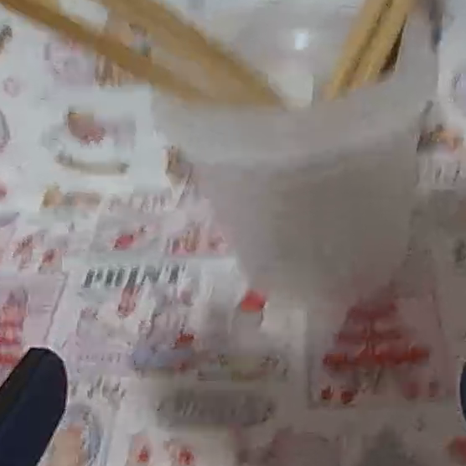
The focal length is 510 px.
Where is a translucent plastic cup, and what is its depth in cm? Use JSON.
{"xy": [312, 191], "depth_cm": 14.9}
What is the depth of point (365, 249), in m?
0.180
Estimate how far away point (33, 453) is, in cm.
8.7
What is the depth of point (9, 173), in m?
0.268
